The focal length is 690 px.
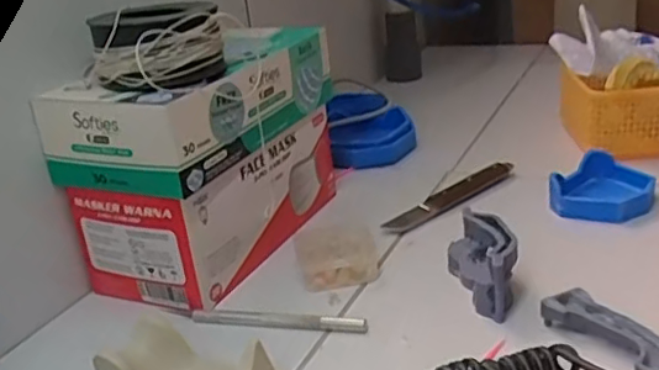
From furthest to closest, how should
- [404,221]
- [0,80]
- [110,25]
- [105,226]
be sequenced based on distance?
[0,80]
[404,221]
[105,226]
[110,25]

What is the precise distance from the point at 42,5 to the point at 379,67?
0.441m

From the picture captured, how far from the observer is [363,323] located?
41.8 cm

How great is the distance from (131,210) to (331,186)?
0.667ft

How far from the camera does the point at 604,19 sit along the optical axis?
3.168ft

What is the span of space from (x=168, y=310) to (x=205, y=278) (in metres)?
0.035

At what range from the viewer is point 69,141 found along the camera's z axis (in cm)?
43.0

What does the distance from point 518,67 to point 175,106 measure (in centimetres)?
65.6

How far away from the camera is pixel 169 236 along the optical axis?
17.09 inches

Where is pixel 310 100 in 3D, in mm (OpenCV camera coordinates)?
(-15, -66, 537)

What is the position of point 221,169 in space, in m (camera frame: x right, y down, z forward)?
(-0.069, -0.010, 0.443)

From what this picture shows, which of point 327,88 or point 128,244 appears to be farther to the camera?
point 327,88

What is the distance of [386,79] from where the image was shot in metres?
0.914

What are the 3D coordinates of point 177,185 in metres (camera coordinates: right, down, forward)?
(-0.091, 0.000, 0.410)

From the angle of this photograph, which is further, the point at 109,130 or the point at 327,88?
the point at 327,88

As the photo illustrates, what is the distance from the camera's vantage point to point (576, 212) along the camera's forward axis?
511 millimetres

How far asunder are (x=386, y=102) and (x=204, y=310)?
1.159ft

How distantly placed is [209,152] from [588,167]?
1.039ft

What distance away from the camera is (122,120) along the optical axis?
0.405m

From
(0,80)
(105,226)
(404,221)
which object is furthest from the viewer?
(0,80)

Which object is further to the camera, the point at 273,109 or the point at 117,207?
the point at 273,109

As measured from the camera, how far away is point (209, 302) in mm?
450

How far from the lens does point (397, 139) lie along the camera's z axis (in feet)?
2.154
